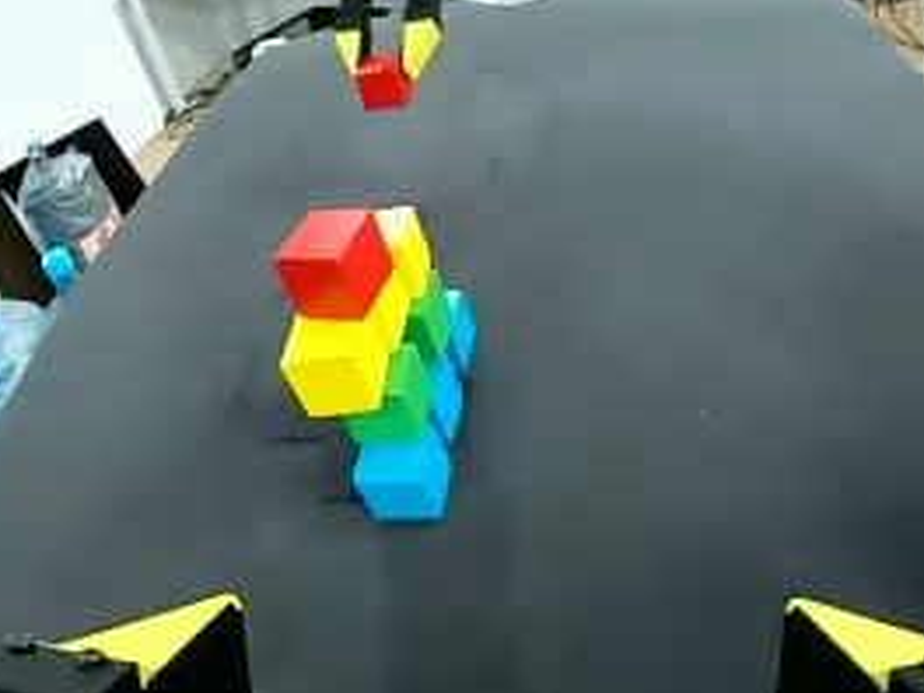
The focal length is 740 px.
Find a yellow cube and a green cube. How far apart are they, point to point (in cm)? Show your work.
Yellow cube: pixel (330, 358), depth ≈ 26.2 cm
Green cube: pixel (400, 421), depth ≈ 29.1 cm
Offset in the image plane ≈ 3.4 cm
Depth offset = 29.1 - 26.2 = 2.9 cm
Distance = √(offset in the image plane² + depth offset²) = √(3.4² + 2.9²) = 4.5 cm
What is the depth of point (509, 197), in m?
0.477
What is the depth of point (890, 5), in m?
2.303
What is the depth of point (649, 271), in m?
0.396
